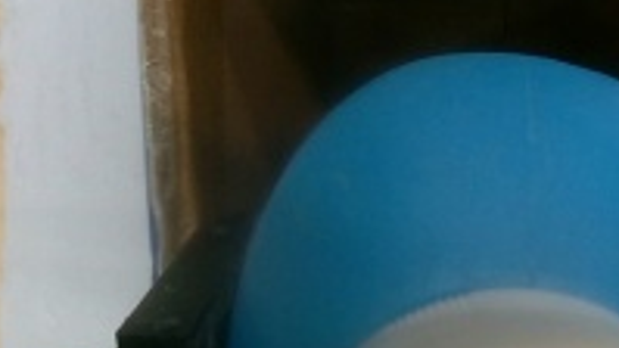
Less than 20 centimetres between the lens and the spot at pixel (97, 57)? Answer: no
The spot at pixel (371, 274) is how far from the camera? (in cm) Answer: Depth: 7.2 centimetres.
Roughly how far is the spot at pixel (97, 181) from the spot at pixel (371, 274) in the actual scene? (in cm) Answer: Best guess: 23.7 centimetres.
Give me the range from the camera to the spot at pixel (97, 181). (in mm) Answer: I'd say 290 millimetres.
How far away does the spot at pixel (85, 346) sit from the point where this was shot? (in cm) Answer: The depth is 30.1 centimetres.
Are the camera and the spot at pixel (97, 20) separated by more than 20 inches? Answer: no
